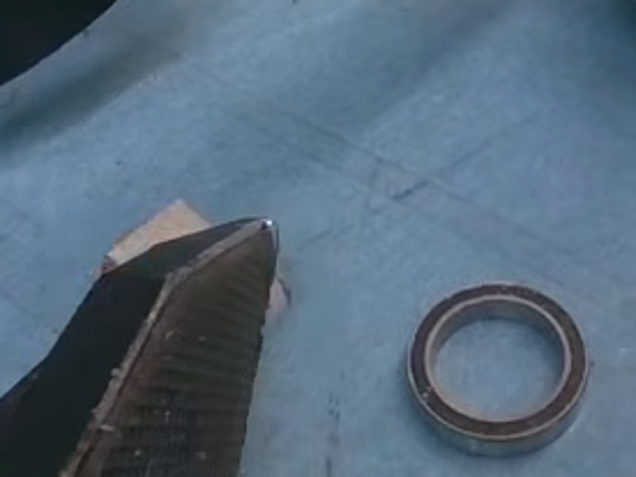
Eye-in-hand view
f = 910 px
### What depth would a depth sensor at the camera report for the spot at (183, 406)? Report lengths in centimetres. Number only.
7.8

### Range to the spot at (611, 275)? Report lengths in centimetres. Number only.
10.9

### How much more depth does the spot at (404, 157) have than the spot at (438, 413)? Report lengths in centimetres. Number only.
3.0

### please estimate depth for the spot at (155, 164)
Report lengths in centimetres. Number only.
13.5

